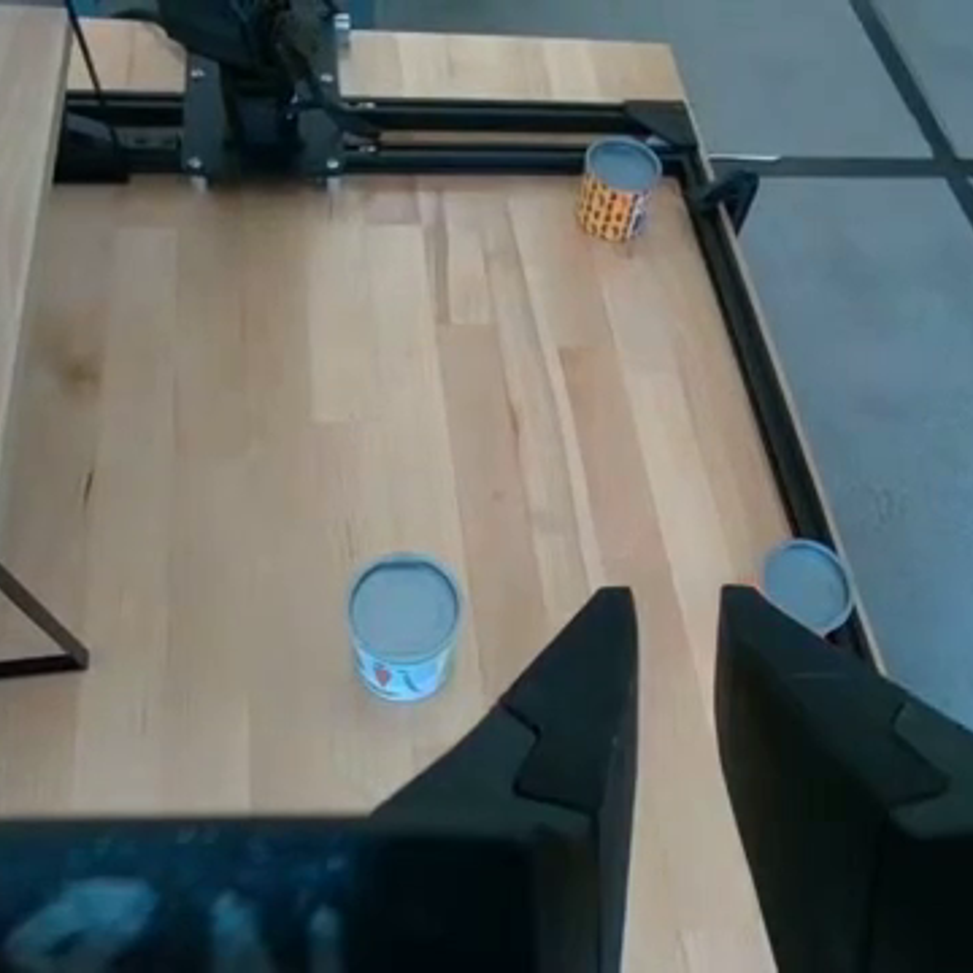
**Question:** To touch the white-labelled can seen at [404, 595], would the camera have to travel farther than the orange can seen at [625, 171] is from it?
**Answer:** No.

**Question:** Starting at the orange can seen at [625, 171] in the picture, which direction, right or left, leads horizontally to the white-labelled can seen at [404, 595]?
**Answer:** Left.

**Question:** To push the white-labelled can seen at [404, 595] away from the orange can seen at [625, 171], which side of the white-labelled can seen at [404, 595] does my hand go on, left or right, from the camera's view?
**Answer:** Right.

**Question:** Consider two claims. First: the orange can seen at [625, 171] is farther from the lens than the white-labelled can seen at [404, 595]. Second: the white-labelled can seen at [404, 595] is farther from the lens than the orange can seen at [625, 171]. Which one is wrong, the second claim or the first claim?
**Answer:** The second claim.

